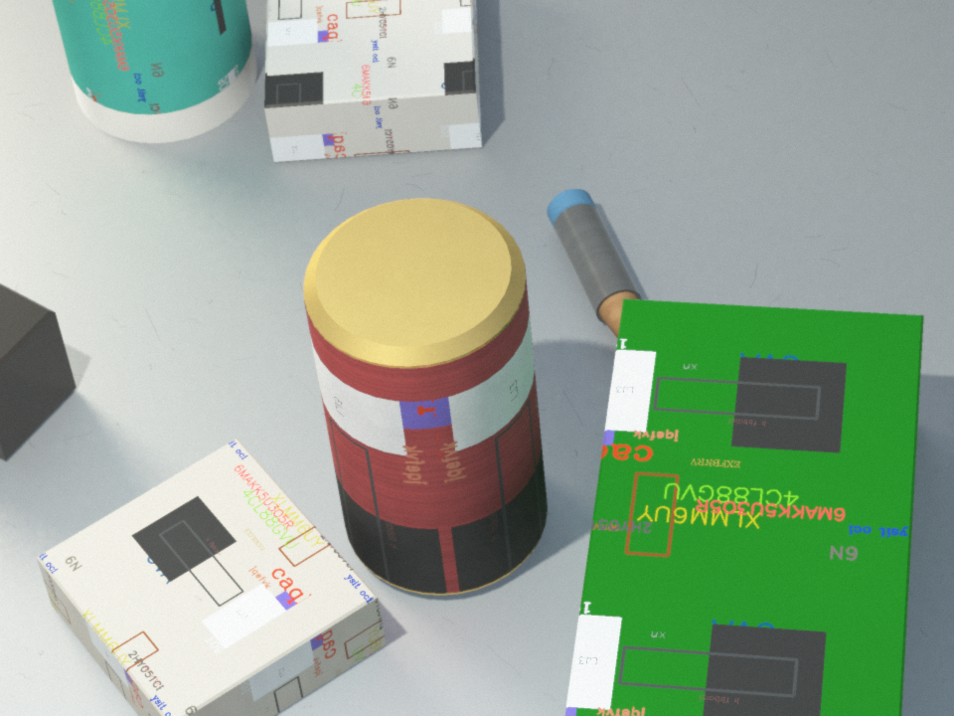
Which has the larger depth value, the marker @ x=592, y=255 or the spot at pixel x=651, y=624?
A. the marker @ x=592, y=255
B. the spot at pixel x=651, y=624
Answer: A
I'm wondering how far the can @ x=429, y=393 is from the marker @ x=592, y=255.
A. 9 cm
B. 60 cm
C. 32 cm
D. 16 cm
Answer: D
Which is more close to camera, the spot at pixel x=292, y=291 or the can @ x=429, y=393?
A. the can @ x=429, y=393
B. the spot at pixel x=292, y=291
Answer: A
Which one is deeper in the image, the box @ x=213, y=595 or the spot at pixel x=570, y=175?
A. the spot at pixel x=570, y=175
B. the box @ x=213, y=595
Answer: A
